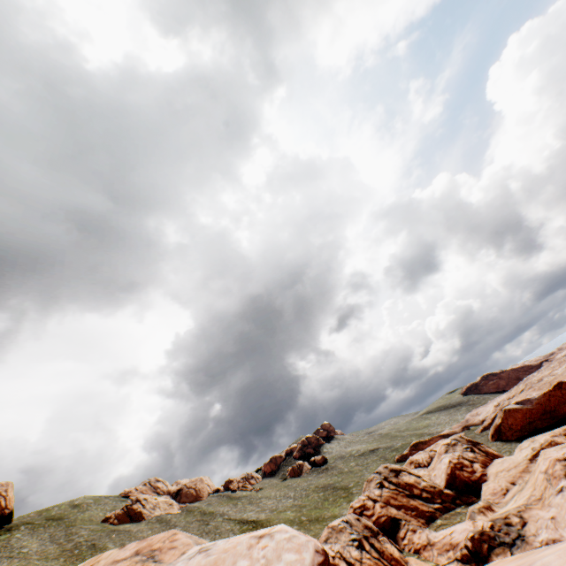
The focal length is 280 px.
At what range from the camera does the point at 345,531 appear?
1371 inches

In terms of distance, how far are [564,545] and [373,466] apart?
279ft

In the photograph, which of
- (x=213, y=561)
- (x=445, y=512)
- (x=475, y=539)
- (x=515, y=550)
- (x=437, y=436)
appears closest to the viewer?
(x=213, y=561)

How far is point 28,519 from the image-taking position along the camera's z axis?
235ft

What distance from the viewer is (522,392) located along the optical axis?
6406cm

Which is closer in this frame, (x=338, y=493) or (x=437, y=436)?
(x=338, y=493)

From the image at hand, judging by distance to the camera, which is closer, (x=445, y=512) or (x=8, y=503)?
(x=445, y=512)

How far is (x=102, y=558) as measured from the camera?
19.9m

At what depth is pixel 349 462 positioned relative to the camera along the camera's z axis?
79.6m

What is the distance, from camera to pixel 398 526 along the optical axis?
4006 centimetres

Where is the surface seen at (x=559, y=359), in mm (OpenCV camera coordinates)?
(76904, 21287, 78750)

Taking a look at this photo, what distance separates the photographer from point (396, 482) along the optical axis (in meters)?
46.3

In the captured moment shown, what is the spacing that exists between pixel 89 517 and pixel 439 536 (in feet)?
275

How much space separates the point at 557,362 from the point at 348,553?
3280 inches

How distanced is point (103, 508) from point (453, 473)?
90.1m

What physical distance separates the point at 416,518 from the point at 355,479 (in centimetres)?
2921

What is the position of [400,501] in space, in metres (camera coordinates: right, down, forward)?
(17.92, 33.48, 43.28)

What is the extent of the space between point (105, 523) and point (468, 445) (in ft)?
277

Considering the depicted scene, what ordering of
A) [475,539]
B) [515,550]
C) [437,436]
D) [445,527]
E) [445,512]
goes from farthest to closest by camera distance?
[437,436], [445,512], [445,527], [475,539], [515,550]

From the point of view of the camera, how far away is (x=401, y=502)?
43125 mm

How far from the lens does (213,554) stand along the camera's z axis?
16.7 m

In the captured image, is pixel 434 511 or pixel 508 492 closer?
pixel 508 492

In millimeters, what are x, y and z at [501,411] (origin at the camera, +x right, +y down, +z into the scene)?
(47687, 28034, 61656)
